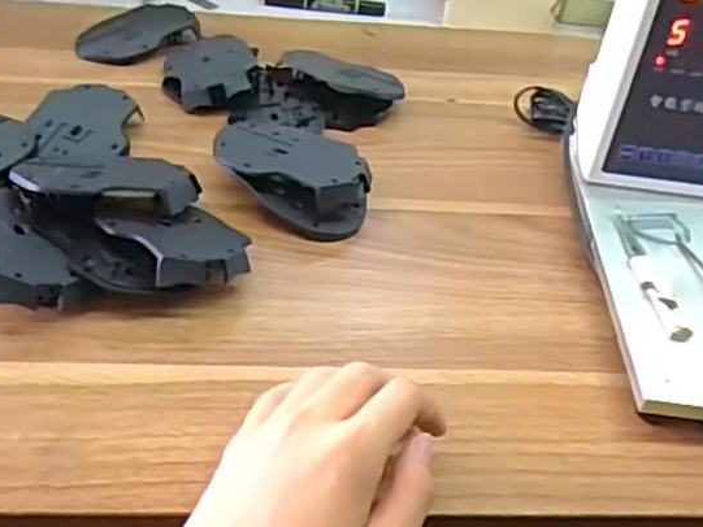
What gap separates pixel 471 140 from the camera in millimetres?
642

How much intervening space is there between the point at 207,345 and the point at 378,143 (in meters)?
0.26

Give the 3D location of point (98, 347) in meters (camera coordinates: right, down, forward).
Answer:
(-0.137, 0.045, 0.423)

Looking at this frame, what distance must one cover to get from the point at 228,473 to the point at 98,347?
0.425 feet

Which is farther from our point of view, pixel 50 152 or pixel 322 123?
pixel 322 123

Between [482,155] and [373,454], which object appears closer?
[373,454]

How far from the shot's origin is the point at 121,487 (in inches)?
14.20

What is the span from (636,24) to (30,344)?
414 millimetres

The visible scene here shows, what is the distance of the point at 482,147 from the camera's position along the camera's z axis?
0.63 m

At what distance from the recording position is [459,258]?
1.731ft

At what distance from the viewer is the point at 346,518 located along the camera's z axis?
308 millimetres

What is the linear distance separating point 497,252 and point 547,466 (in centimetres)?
17.6

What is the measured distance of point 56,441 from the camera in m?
0.37

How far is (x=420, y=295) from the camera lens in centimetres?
49.2

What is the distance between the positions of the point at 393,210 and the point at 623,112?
0.17m

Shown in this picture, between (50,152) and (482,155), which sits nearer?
(50,152)

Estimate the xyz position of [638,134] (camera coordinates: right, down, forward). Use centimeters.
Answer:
(19.2, -8.7, 54.3)

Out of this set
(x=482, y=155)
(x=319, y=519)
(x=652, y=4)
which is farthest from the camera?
(x=482, y=155)

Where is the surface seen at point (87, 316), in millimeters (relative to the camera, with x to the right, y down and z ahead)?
(-148, 30, 439)

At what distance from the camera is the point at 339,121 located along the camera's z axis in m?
0.65

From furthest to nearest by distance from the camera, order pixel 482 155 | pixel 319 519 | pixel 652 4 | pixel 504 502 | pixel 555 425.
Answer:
pixel 482 155, pixel 652 4, pixel 555 425, pixel 504 502, pixel 319 519

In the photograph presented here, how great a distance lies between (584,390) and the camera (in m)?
0.44

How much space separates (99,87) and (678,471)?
0.48 m
